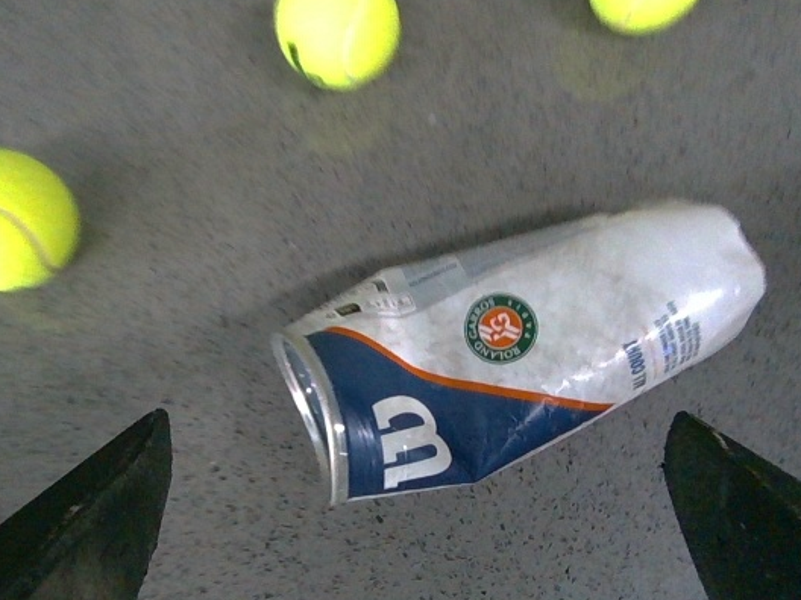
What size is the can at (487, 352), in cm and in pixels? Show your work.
Actual span ≈ 20.9 cm
Edge pixels: (305, 422), (753, 252)
Span in the image = √((753 - 305)² + (422 - 252)²) = 479 px
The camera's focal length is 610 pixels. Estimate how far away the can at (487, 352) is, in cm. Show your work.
Depth = focal length × actual span / span in the image = 610 × 20.9 / 479 = 26.6 cm
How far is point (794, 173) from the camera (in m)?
0.35
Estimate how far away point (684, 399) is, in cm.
29.7
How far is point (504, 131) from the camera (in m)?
0.35
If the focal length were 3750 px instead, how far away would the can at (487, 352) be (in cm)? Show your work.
Depth = focal length × actual span / span in the image = 3750 × 20.9 / 479 = 163.6 cm
